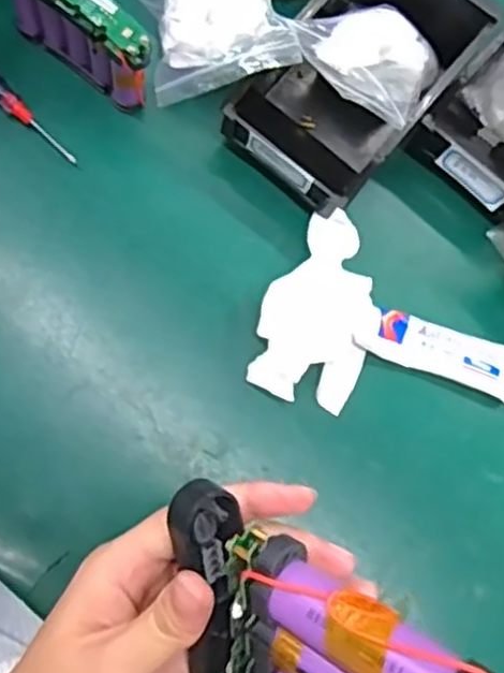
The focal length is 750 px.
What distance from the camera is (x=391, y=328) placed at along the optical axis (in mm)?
504

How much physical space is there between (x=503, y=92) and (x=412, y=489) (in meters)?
0.277

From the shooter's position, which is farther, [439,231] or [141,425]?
[439,231]

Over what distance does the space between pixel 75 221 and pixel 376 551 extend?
0.291 m

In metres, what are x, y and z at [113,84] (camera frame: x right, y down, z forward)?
(-0.098, -0.177, 0.501)

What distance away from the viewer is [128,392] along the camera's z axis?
0.492 meters

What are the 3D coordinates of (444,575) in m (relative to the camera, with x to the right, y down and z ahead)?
(0.119, 0.147, 0.504)

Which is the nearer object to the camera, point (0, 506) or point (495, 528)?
point (0, 506)

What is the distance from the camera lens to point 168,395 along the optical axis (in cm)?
49.5

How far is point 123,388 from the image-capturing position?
0.492 metres

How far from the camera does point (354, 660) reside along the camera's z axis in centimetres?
24.3

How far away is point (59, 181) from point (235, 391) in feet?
0.618

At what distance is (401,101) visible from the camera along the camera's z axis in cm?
46.3

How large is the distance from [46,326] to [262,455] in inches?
6.43

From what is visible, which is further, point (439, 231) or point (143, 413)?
point (439, 231)

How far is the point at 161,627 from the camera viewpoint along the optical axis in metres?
0.280

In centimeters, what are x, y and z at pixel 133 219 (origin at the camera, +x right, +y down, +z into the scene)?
(-8.4, -8.3, 51.5)

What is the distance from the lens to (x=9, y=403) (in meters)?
0.480

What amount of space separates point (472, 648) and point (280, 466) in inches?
6.18

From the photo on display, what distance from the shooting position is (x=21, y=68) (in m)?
0.509

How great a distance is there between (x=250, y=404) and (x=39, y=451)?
139 millimetres
